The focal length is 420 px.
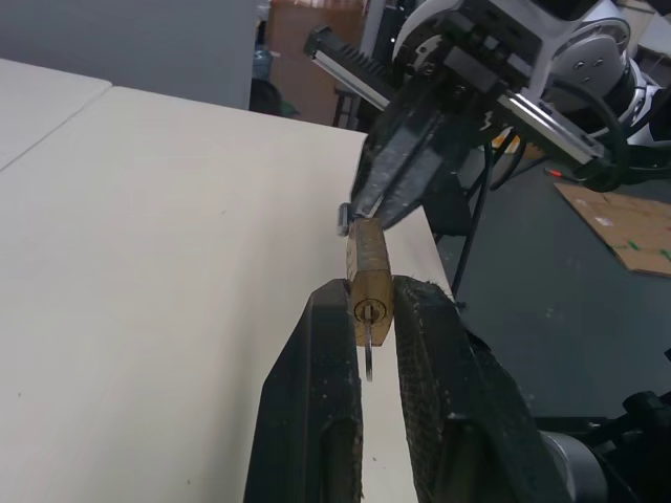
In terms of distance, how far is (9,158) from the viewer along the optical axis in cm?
35.6

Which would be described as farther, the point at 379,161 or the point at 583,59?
the point at 583,59

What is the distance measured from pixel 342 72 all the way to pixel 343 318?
130 mm

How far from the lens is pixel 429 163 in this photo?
5.27 inches

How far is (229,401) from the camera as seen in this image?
22.4cm

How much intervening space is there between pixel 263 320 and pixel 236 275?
47 millimetres

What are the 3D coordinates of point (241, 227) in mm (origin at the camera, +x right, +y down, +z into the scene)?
(-79, -22, 348)

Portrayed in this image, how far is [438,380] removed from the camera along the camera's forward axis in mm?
63

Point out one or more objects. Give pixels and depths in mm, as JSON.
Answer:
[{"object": "brass padlock", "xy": [369, 281], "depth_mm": 97}]

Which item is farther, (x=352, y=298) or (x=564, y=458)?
(x=564, y=458)

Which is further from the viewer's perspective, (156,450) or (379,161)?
(156,450)

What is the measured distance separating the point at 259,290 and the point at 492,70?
0.209m

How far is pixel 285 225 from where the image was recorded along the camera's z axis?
1.189 feet

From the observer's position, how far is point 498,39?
13.8 cm

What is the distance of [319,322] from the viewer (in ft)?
0.250

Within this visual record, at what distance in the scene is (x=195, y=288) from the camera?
0.282 metres

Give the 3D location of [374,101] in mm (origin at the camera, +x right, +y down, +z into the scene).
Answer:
(16, -62, 166)

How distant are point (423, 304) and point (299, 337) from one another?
0.082ft
